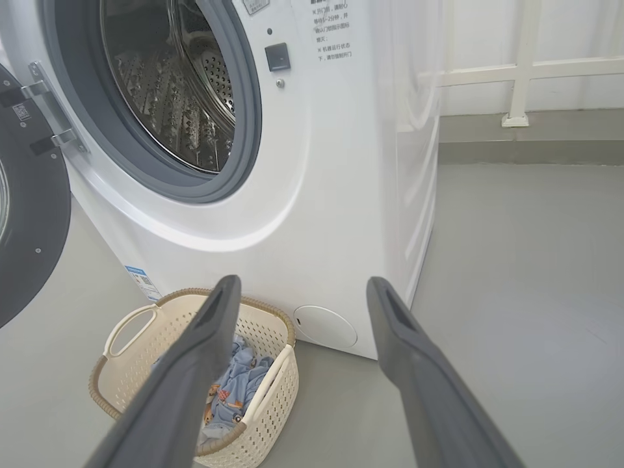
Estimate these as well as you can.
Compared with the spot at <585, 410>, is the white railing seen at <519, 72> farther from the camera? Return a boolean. True
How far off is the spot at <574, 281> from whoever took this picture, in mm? That's 614 millimetres.
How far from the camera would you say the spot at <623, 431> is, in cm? Estimated at 39.8 centimetres.
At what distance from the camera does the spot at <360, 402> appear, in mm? The depth is 495 millimetres.
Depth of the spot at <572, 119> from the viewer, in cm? Depth: 103.6 centimetres.
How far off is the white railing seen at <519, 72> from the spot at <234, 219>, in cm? roughly 102.1 centimetres
